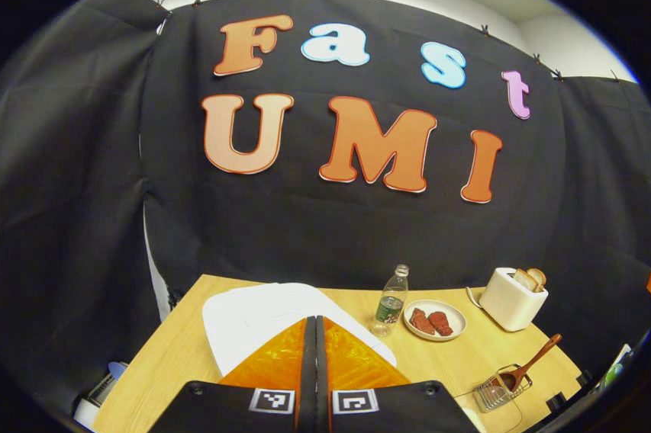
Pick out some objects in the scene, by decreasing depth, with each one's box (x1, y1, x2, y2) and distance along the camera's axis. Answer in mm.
orange letter: [201, 94, 294, 175]; 718 mm
orange letter: [319, 97, 437, 193]; 710 mm
orange letter: [460, 130, 503, 204]; 698 mm
blue letter: [301, 23, 370, 66]; 625 mm
blue letter: [421, 42, 466, 88]; 618 mm
white plate: [403, 300, 466, 342]; 573 mm
clear plastic bottle: [371, 265, 409, 337]; 514 mm

